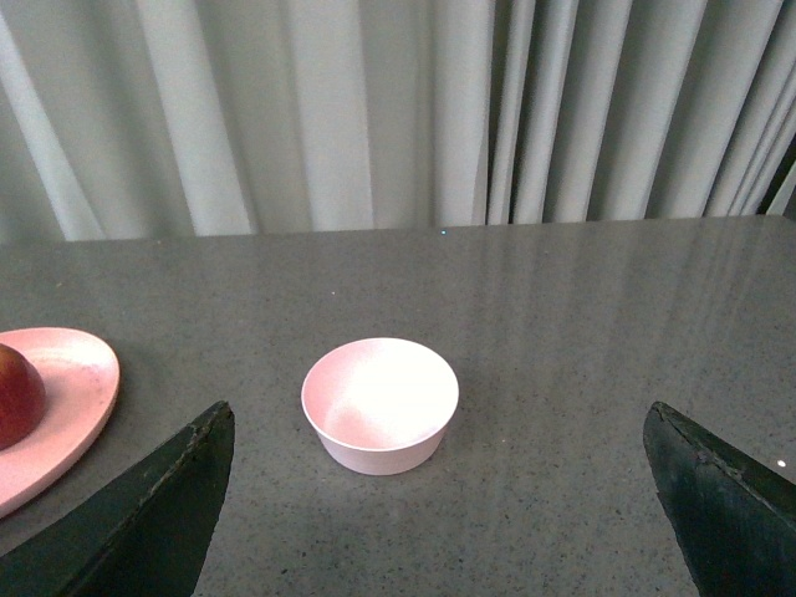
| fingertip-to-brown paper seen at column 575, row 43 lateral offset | Not in view. |
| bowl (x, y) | column 379, row 406 |
